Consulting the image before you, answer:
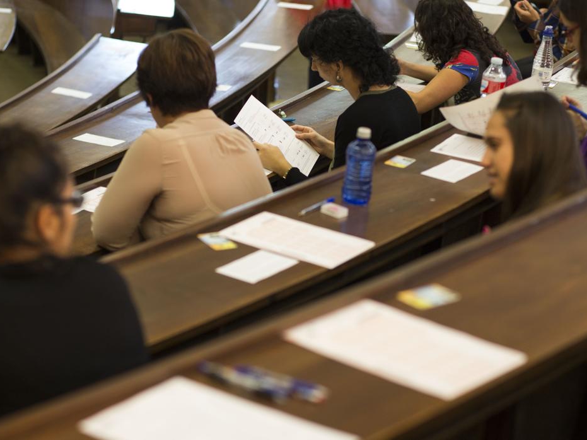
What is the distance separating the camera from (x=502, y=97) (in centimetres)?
239

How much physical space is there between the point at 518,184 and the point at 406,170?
78 centimetres

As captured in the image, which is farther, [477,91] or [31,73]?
[31,73]

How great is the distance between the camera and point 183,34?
108 inches

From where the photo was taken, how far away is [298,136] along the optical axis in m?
3.67

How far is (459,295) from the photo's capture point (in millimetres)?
1814

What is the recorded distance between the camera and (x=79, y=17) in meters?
7.51

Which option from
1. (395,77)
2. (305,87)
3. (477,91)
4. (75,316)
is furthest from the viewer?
(305,87)

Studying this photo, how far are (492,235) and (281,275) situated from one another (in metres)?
0.53

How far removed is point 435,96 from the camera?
13.3ft

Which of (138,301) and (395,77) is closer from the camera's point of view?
(138,301)

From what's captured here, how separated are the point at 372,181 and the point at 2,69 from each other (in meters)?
6.16

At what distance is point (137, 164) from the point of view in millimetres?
2577

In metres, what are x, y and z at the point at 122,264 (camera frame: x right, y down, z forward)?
(-0.43, 0.11, 2.29)

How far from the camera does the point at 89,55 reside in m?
5.71

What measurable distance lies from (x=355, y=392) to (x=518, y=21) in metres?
4.41

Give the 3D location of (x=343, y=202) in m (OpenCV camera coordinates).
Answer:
(0.15, -0.05, 2.74)

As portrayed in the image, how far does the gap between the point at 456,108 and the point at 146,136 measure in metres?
1.29

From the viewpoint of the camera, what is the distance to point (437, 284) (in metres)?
1.86

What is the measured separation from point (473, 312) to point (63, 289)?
0.76 m

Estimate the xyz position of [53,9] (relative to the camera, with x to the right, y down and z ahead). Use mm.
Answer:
(-1999, -1756, 7663)

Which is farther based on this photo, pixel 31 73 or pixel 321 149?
pixel 31 73

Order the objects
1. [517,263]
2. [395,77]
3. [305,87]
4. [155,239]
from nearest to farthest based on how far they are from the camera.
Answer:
[517,263] < [155,239] < [395,77] < [305,87]
